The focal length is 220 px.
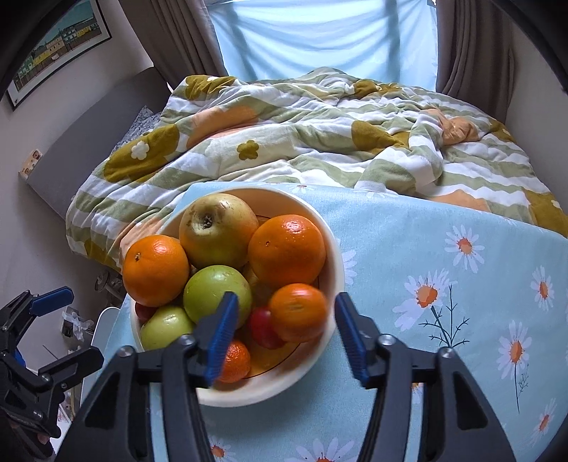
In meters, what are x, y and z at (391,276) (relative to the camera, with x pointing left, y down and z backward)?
(-0.093, 0.029, -0.172)

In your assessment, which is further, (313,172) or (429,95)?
(429,95)

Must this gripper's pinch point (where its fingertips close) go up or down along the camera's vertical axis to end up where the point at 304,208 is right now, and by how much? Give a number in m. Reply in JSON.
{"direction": "up", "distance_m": 0.066}

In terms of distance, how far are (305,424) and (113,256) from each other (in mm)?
762

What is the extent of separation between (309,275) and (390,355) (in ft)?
0.300

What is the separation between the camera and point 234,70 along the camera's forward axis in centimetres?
108.1

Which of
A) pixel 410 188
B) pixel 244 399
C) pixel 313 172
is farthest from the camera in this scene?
pixel 313 172

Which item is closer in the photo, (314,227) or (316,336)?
(316,336)

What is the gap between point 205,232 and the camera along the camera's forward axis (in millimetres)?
158

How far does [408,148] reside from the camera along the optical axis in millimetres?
441

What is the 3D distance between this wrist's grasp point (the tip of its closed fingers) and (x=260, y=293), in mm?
41

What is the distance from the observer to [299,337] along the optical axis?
0.392ft

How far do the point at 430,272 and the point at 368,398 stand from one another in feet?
0.397

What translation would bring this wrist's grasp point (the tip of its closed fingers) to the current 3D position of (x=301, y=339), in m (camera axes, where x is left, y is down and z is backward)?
(-0.009, 0.021, 0.008)

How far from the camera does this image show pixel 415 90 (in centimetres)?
68.9

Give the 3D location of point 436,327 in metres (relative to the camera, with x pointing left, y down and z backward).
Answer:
(-0.126, 0.070, -0.138)

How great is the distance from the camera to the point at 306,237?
14.8cm

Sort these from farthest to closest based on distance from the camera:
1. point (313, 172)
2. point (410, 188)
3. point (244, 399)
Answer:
point (313, 172) → point (410, 188) → point (244, 399)

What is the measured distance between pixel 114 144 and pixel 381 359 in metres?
1.346

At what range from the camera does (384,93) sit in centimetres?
68.1

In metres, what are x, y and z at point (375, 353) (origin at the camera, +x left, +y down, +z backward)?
(-0.032, 0.039, -0.065)

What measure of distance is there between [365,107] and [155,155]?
2.609 ft

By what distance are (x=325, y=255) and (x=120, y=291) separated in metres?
1.181

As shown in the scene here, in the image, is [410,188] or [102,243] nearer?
[410,188]

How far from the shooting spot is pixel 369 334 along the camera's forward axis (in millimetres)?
74

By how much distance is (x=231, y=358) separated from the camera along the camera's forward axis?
0.131 m

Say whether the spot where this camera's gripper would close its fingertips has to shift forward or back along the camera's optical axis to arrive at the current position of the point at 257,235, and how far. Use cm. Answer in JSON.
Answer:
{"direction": "forward", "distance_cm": 3.0}
